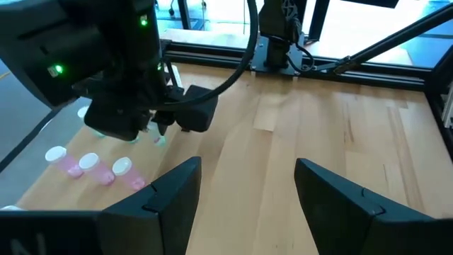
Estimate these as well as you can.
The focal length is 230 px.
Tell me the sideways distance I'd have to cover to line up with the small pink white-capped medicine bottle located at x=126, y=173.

left 15.5 centimeters

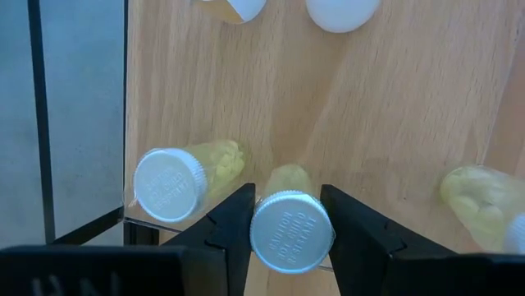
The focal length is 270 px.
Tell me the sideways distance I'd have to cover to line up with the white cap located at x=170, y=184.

left 4.4 centimeters

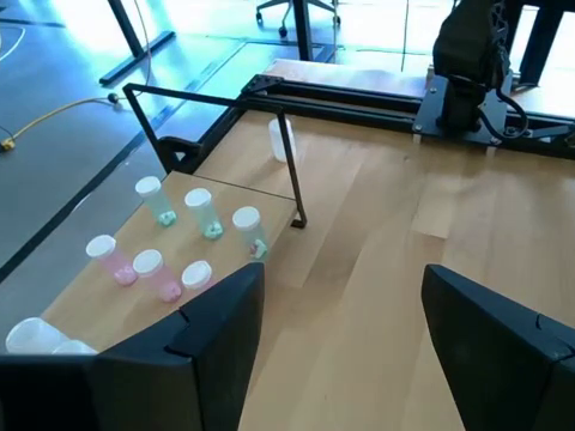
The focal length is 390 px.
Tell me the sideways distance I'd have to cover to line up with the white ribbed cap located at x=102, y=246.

left 21.5 centimeters

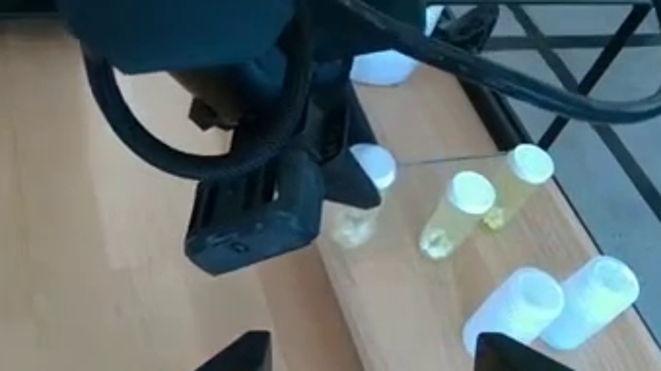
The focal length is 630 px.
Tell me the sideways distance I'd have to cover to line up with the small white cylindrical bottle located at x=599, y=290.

right 14.9 centimeters

